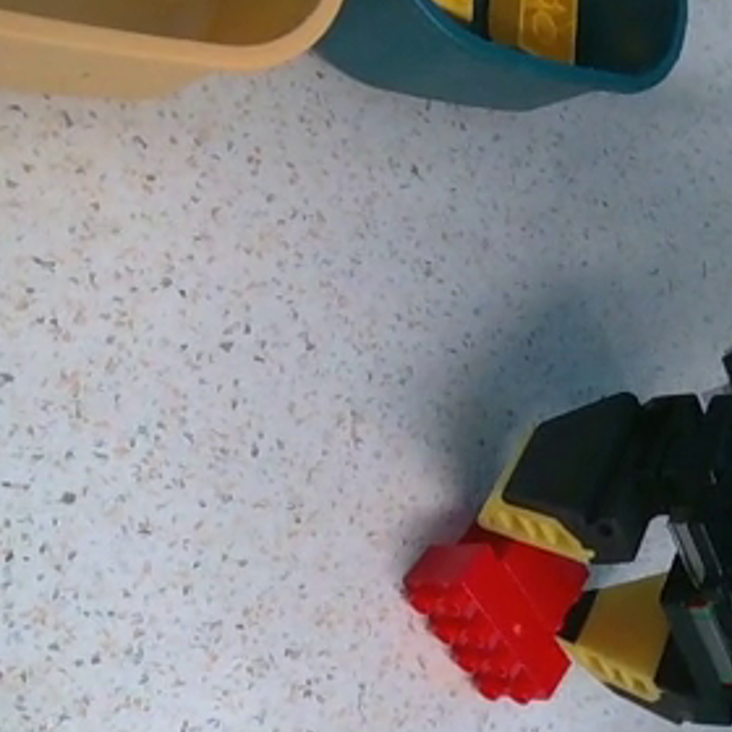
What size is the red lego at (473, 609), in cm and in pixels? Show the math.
True span ~ 5.8 cm
Opposite edges: (406, 586), (554, 637)
Span in the image = sqrt((554 - 406)**2 + (637 - 586)**2) = 157 px
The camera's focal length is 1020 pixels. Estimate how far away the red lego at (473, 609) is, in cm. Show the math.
Depth = focal length * true span / span in the image = 1020 * 5.8 / 157 = 37.7 cm
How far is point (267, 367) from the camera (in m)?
0.335
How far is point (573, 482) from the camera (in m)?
0.336
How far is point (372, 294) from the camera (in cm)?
36.6
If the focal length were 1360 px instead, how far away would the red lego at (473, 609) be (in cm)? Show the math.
Depth = focal length * true span / span in the image = 1360 * 5.8 / 157 = 50.2 cm
